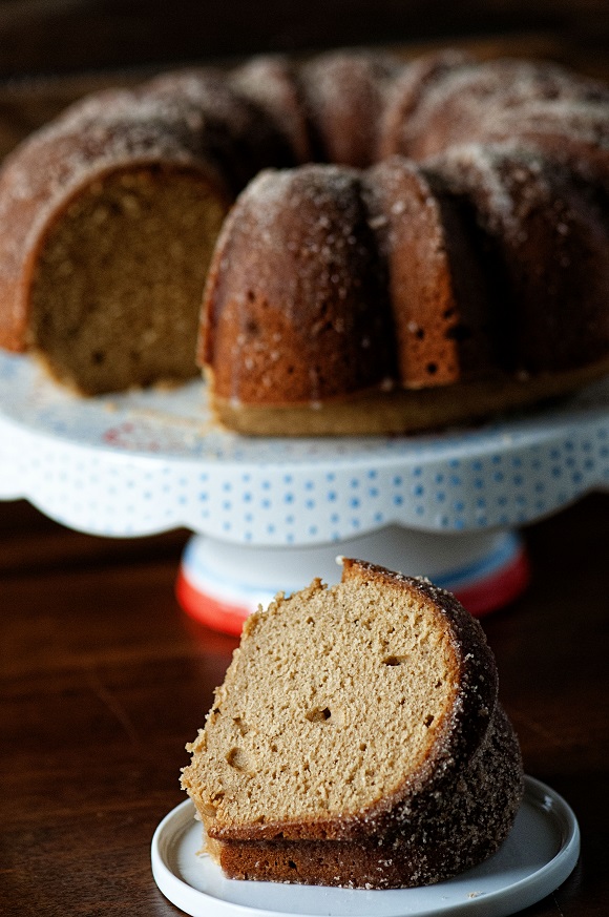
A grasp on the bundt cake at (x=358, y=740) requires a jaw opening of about 9 centimetres.
